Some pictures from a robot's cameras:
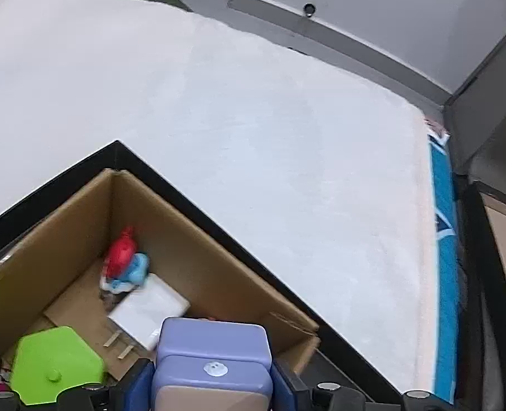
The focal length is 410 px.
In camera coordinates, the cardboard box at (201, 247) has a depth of 24cm.
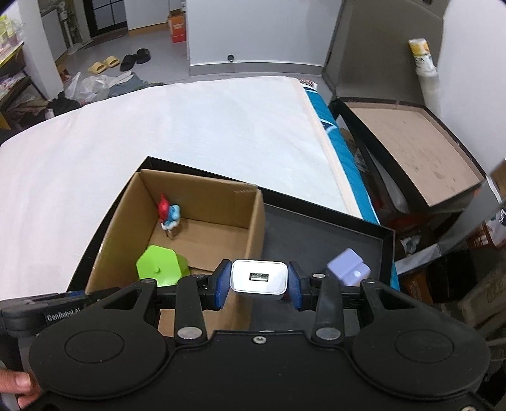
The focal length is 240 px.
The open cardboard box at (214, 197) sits 28cm from the camera.
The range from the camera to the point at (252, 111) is 47cm.
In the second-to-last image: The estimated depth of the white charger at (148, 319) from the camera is 26cm.
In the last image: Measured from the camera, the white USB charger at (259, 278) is 13cm away.
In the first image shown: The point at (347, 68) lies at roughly 146cm from the camera.
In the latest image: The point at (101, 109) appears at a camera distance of 47cm.
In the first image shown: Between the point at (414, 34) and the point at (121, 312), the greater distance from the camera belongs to the point at (414, 34).
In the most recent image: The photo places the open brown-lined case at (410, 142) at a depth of 52cm.
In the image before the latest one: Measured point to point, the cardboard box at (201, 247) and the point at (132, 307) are 7cm apart.
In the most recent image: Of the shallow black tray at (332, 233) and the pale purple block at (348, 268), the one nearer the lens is the pale purple block.
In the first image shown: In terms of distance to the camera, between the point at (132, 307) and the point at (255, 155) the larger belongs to the point at (255, 155).
